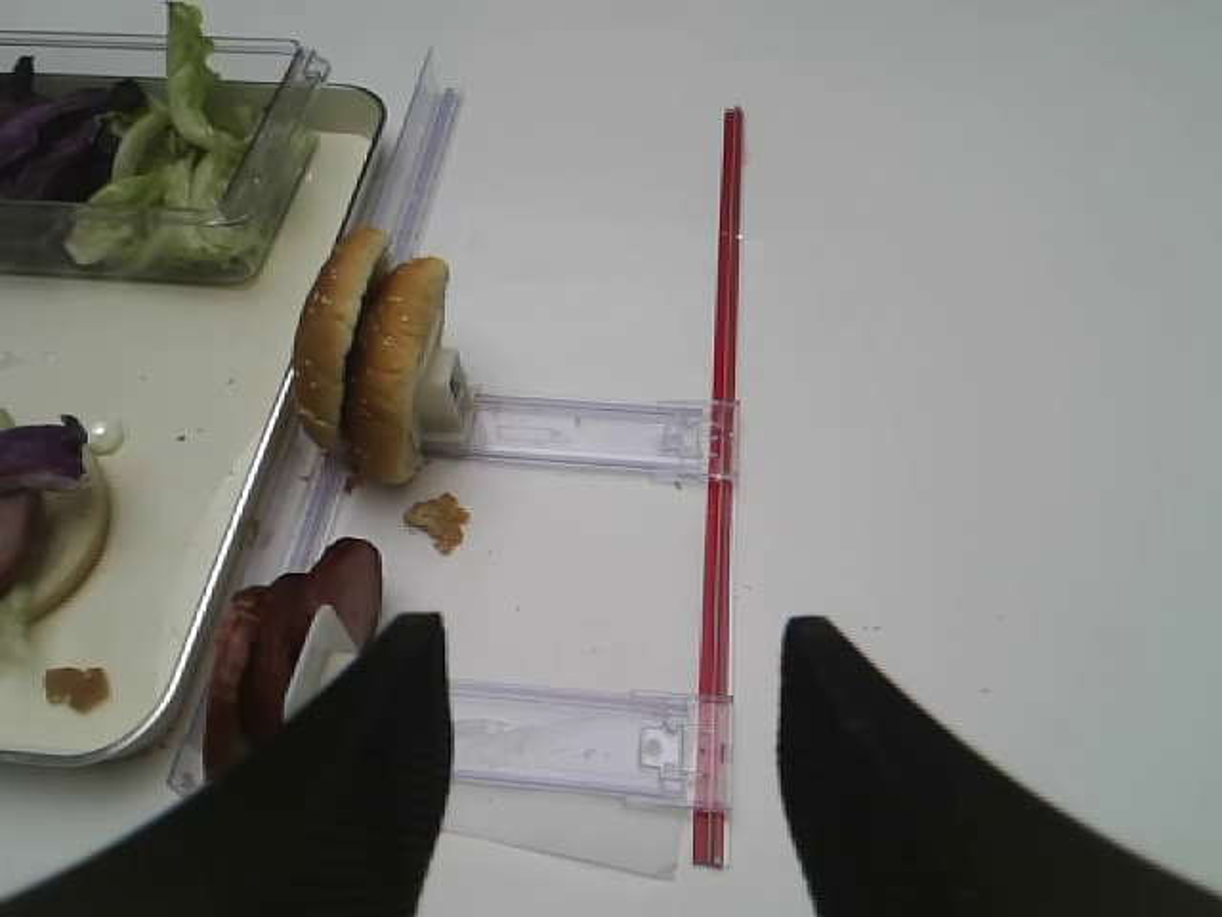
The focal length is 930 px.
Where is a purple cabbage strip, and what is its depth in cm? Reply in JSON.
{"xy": [41, 453], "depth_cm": 34.8}
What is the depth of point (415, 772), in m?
0.102
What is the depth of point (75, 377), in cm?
42.4
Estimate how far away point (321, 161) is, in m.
0.507
